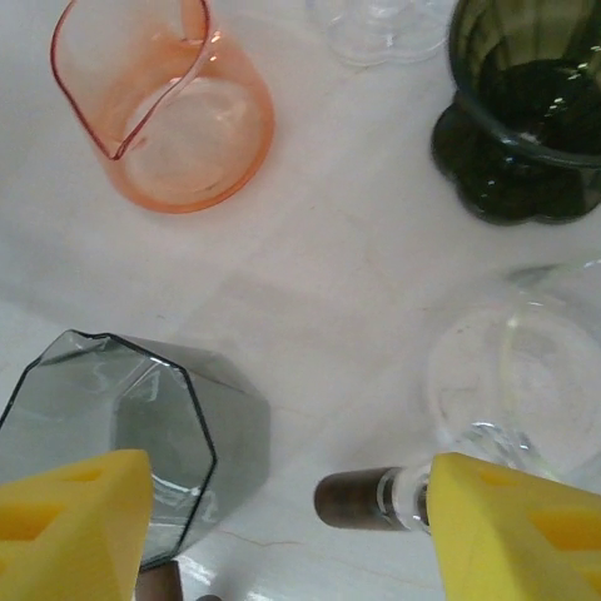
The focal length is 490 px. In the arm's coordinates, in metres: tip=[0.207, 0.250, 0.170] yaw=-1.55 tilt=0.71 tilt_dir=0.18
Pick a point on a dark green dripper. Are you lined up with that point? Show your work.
Dark green dripper: at (549, 88)
Spot straight below the gripper: (330, 438)
Offset right in the picture ~ 0.113 m
Offset up in the picture ~ 0.171 m
Picture right, in the arm's axes = (cos(yaw), sin(yaw)) = (cos(-1.55), sin(-1.55)) = (0.021, -1.000)
Picture up, in the arm's axes = (-sin(yaw), cos(yaw)) = (1.000, 0.021)
Move = offset right * picture right + offset up * picture up = 0.113 * (0.021, -1.000) + 0.171 * (1.000, 0.021) = (0.173, -0.109) m
Goal = tip + move = (0.207, 0.250) + (0.173, -0.109) = (0.380, 0.141) m
Length of the move = sqrt(0.173**2 + (-0.109)**2) = 0.204 m
Lined up (within 0.02 m)? 0.204 >= 0.02, so no
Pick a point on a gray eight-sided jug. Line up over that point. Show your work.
Gray eight-sided jug: at (99, 401)
Spot straight below the gripper: (330, 438)
Offset right in the picture ~ -0.074 m
Offset up in the picture ~ 0.017 m
Picture right, in the arm's axes = (cos(yaw), sin(yaw)) = (cos(-1.55), sin(-1.55)) = (0.021, -1.000)
Picture up, in the arm's axes = (-sin(yaw), cos(yaw)) = (1.000, 0.021)
Move = offset right * picture right + offset up * picture up = -0.074 * (0.021, -1.000) + 0.017 * (1.000, 0.021) = (0.015, 0.074) m
Goal = tip + move = (0.207, 0.250) + (0.015, 0.074) = (0.222, 0.324) m
Length of the move = sqrt(0.015**2 + 0.074**2) = 0.076 m
Lined up before the move (within 0.02 m)? 0.076 >= 0.02, so no
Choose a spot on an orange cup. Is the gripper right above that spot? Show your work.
Orange cup: at (179, 119)
Spot straight below the gripper: (330, 438)
Offset right in the picture ~ -0.088 m
Offset up in the picture ~ 0.187 m
Picture right, in the arm's axes = (cos(yaw), sin(yaw)) = (cos(-1.55), sin(-1.55)) = (0.021, -1.000)
Picture up, in the arm's axes = (-sin(yaw), cos(yaw)) = (1.000, 0.021)
Move = offset right * picture right + offset up * picture up = -0.088 * (0.021, -1.000) + 0.187 * (1.000, 0.021) = (0.185, 0.092) m
Goal = tip + move = (0.207, 0.250) + (0.185, 0.092) = (0.392, 0.342) m
Length of the move = sqrt(0.185**2 + 0.092**2) = 0.207 m
Lined up (within 0.02 m)? 0.207 >= 0.02, so no
